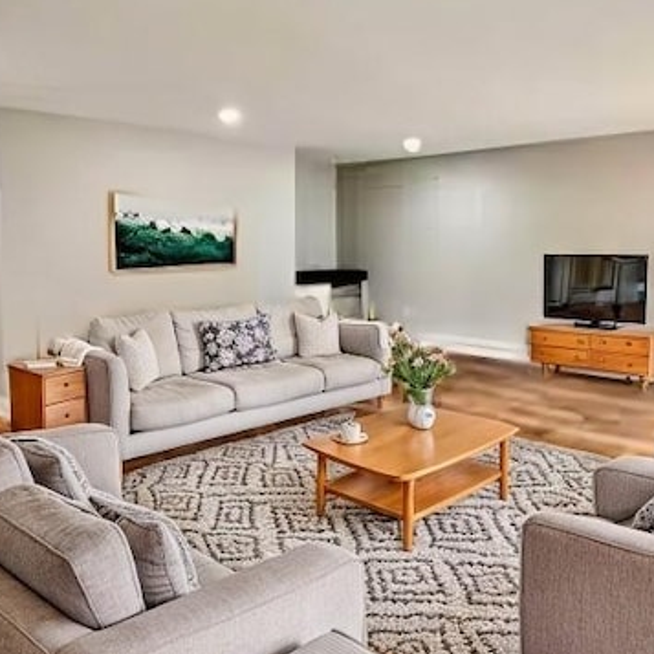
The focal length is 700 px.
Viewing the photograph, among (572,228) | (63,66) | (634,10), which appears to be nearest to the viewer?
(634,10)

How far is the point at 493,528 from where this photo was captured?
135 inches

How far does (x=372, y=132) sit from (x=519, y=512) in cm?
402

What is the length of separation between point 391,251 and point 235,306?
339 cm

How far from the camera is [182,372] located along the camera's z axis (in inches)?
211

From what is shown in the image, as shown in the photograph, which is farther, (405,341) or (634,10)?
(405,341)

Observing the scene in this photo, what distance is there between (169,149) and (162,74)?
2.09m

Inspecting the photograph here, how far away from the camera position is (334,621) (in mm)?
1858

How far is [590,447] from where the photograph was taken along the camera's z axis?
4.58m

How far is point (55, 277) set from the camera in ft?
18.5

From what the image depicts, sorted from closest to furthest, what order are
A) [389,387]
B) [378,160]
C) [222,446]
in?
1. [222,446]
2. [389,387]
3. [378,160]

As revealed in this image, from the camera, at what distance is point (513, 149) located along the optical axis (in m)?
7.42

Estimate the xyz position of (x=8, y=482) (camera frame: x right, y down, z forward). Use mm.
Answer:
(-939, 456, 2269)

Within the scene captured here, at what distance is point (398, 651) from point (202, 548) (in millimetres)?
1211

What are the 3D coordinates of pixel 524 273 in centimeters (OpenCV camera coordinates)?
(221, -60, 753)

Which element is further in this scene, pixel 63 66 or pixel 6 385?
pixel 6 385

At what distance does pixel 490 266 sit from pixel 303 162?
2.71 metres

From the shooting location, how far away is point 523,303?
759 centimetres

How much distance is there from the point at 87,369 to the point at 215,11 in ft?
8.47

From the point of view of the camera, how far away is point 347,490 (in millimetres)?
3561

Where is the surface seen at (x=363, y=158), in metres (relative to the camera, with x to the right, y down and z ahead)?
(0.47, -2.11, 8.54)

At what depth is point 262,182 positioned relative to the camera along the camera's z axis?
6926mm

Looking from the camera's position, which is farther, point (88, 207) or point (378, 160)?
point (378, 160)
